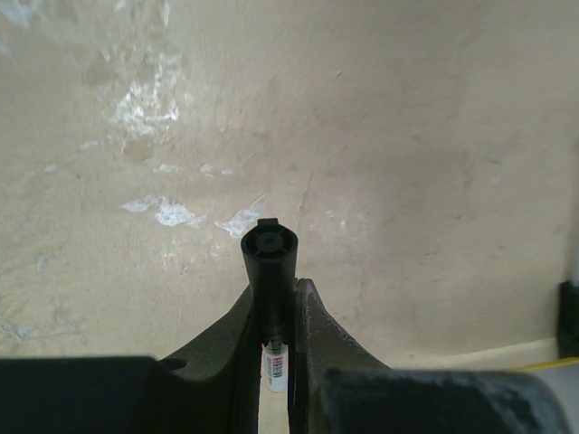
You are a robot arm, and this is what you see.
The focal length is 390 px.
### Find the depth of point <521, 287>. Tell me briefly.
The distance between the lens and point <521, 287> is 23.4 centimeters.

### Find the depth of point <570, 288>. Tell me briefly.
The distance between the lens and point <570, 288> is 22.9 centimeters.

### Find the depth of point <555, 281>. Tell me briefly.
The distance between the lens and point <555, 281> is 23.4 centimeters.

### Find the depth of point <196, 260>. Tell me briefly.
The distance between the lens and point <196, 260> is 21.4 centimeters.

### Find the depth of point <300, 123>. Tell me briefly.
The distance between the lens and point <300, 123> is 19.1 centimeters.

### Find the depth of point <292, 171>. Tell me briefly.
The distance between the lens and point <292, 171> is 20.0 centimeters.

